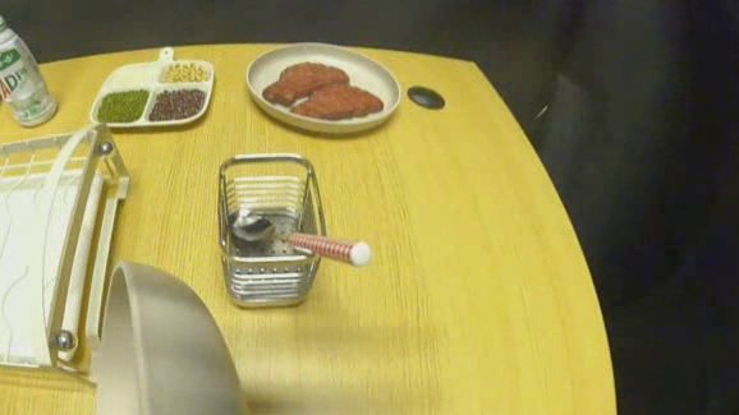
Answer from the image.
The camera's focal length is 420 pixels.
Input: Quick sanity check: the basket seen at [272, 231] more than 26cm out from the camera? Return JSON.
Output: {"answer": true}
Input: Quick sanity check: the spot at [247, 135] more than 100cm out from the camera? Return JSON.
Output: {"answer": false}
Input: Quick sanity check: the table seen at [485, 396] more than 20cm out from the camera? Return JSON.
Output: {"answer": true}
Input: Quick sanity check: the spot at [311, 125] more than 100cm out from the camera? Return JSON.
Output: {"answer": false}
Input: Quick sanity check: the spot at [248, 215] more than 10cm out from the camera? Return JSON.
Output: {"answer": true}
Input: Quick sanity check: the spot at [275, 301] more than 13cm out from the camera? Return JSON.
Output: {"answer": true}
